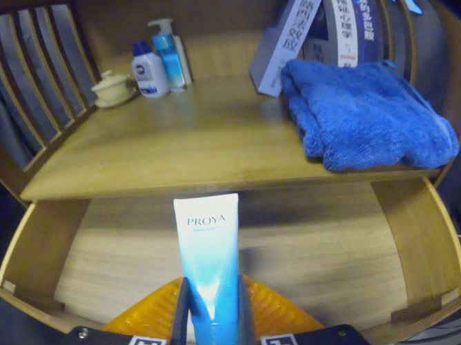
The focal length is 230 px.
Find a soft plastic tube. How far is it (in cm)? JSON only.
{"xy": [205, 213], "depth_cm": 14.0}
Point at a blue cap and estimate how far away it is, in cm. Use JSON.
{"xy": [141, 47], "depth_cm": 28.6}
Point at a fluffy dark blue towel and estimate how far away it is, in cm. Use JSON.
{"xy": [370, 126], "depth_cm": 14.1}
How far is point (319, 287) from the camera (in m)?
0.22
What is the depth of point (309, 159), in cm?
19.6
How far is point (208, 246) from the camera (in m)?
0.14
